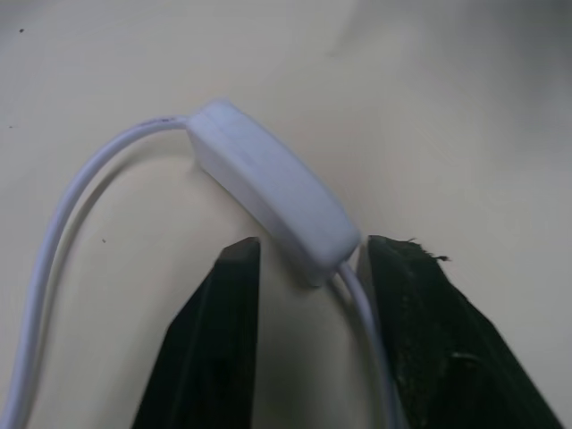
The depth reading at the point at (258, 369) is 9.5 cm.
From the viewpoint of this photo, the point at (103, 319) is 10.1 cm away.
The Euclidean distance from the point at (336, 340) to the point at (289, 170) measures 4.9 cm.
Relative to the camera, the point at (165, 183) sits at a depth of 12.3 cm.
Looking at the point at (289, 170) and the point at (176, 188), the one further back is the point at (176, 188).
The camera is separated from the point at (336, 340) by 9.8 cm.
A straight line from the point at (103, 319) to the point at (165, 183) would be 4.8 cm long.
